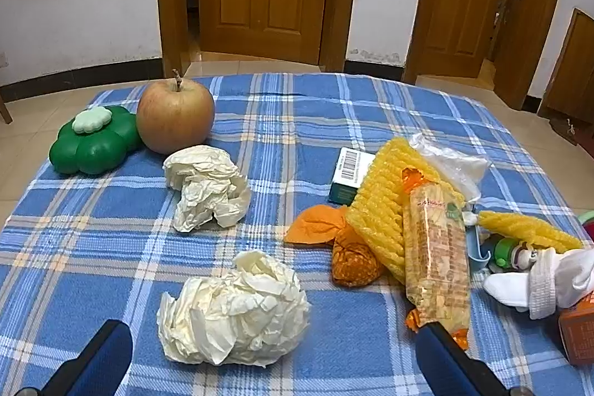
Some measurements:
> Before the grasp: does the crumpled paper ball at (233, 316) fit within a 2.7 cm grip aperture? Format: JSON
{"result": false}
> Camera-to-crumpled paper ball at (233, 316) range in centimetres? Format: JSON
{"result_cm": 13.2}
